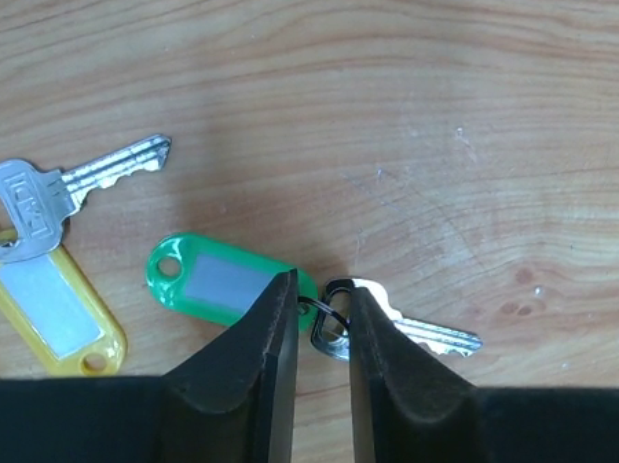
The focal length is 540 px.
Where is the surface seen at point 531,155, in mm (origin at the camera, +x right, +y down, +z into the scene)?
(64, -22, 152)

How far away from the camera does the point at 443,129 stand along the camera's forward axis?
0.148 metres

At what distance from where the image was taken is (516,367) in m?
0.169

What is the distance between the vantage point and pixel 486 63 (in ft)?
0.475

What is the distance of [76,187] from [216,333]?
55 millimetres

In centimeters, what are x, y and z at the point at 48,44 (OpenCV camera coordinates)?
(-6.4, -4.6, 13.3)

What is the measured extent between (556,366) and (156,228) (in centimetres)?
13.1

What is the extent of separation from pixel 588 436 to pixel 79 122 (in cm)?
13.6

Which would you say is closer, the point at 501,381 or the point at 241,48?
the point at 241,48

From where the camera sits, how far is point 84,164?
0.459 ft

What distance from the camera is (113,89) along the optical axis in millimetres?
137

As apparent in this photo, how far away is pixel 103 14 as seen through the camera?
0.132 meters

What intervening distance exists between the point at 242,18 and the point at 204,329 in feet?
0.279

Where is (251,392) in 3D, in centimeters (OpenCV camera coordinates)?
(-0.8, 2.2, 7.3)

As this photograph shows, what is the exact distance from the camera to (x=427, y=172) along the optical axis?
151mm

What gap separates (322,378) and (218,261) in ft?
0.160

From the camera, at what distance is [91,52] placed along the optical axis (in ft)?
0.441

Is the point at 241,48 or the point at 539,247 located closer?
the point at 241,48

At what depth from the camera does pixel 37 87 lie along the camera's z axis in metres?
0.135

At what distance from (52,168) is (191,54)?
46mm

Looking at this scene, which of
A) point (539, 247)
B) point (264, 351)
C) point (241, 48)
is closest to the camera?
point (264, 351)

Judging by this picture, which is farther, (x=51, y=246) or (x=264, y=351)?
(x=51, y=246)

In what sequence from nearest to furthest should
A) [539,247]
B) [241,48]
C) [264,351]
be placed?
[264,351] < [241,48] < [539,247]
